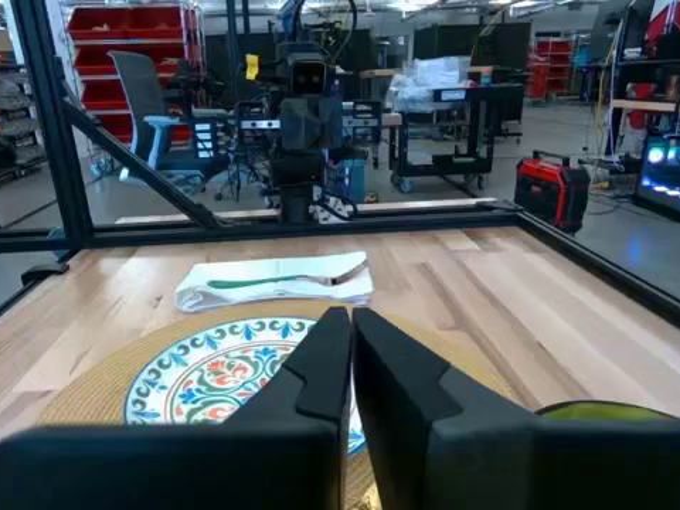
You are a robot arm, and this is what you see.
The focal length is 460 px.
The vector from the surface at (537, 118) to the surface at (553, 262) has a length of 441 centimetres.
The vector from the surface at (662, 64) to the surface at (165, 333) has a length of 383 centimetres.
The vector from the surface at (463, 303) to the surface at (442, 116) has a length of 359 centimetres.
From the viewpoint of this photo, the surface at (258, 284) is 55 centimetres away.
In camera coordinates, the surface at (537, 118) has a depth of 452 centimetres.
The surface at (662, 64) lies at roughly 318 centimetres from the camera.
